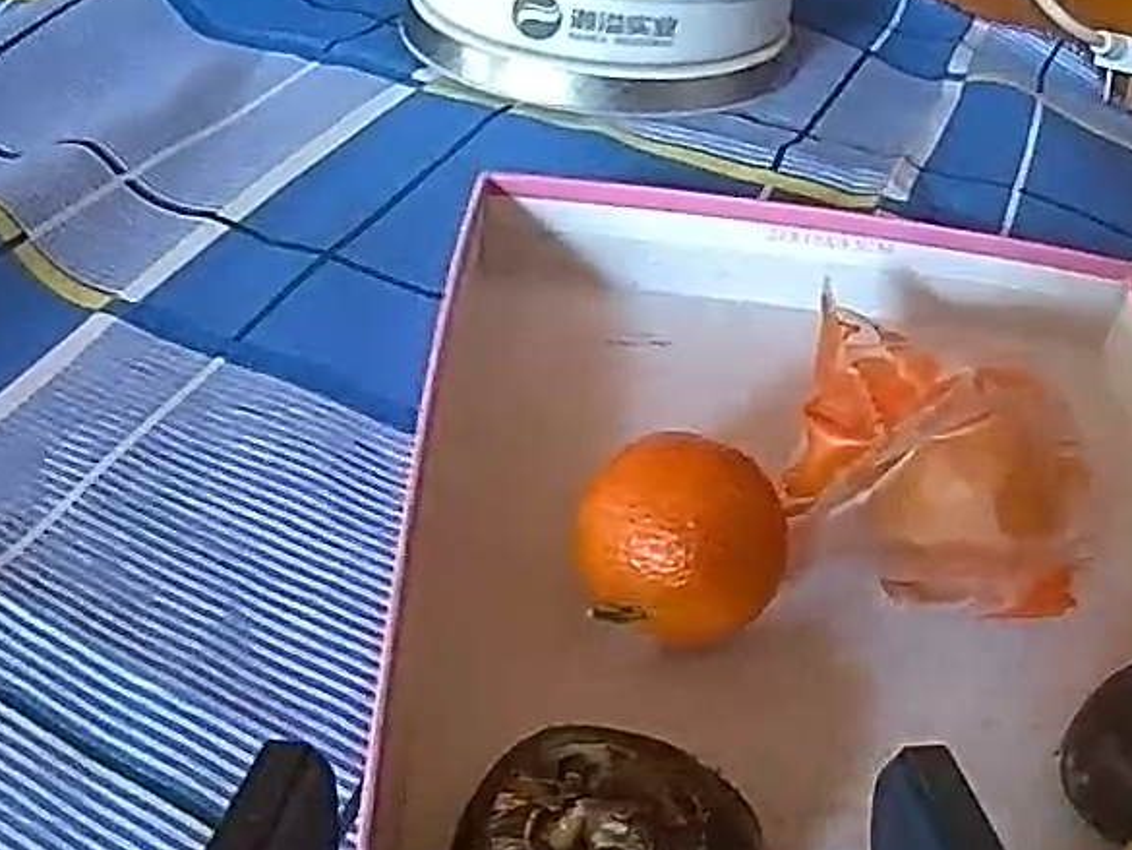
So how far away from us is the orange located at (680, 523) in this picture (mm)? 207 millimeters
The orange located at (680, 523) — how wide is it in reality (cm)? 3.9 centimeters
